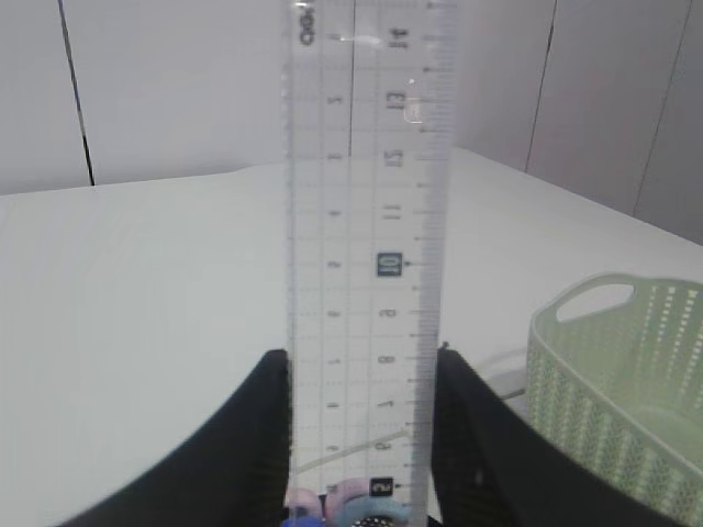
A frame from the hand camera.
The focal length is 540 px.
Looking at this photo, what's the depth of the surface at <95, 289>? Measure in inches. about 19.4 inches
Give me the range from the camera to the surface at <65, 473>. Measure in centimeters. about 30.9 centimeters
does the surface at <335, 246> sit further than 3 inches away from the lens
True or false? true
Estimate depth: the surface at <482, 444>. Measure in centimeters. about 8.1 centimeters
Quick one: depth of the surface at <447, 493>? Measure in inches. about 4.1 inches
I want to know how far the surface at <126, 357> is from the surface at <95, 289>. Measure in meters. about 0.118 meters
